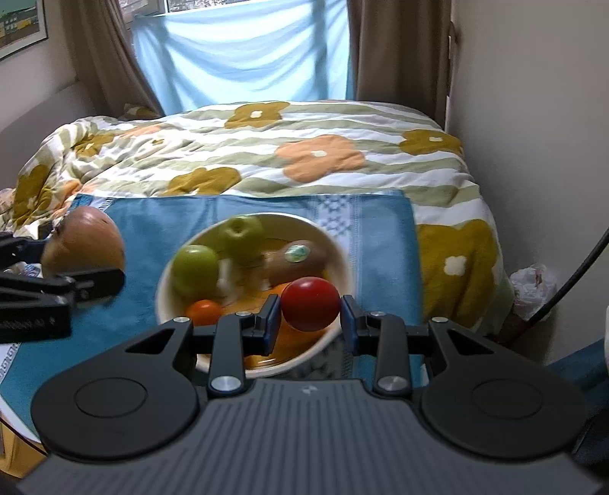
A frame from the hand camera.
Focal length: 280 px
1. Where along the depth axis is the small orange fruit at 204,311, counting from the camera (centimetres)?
The small orange fruit at 204,311 has a depth from the camera of 24.5 centimetres.
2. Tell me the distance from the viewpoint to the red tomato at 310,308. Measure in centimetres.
In camera coordinates, the red tomato at 310,308 has a depth of 13.4 centimetres.
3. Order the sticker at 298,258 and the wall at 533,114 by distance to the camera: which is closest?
Of the wall at 533,114 and the sticker at 298,258, the one nearer the lens is the sticker.
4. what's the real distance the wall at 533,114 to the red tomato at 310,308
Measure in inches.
In the real scene, the wall at 533,114 and the red tomato at 310,308 are separated by 34.7 inches, point to point.
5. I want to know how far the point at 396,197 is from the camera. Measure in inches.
The point at 396,197 sits 15.7 inches from the camera.
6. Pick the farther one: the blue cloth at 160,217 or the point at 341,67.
Between the point at 341,67 and the blue cloth at 160,217, the one that lies farther from the camera is the point at 341,67.
